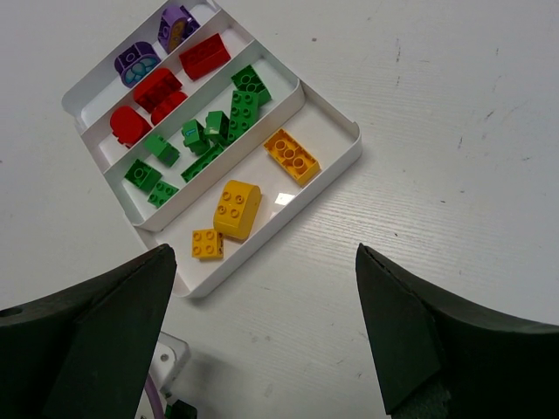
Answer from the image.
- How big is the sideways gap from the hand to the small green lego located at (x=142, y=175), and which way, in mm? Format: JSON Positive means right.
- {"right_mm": -170}
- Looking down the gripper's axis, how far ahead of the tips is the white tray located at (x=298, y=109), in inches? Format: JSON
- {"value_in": 11}
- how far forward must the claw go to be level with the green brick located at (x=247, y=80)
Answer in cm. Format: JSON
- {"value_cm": 33}
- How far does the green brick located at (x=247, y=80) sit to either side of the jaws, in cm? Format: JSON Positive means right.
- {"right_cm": -4}
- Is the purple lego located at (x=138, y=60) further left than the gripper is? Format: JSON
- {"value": true}
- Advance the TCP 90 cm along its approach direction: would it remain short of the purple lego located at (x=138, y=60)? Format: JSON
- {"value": false}
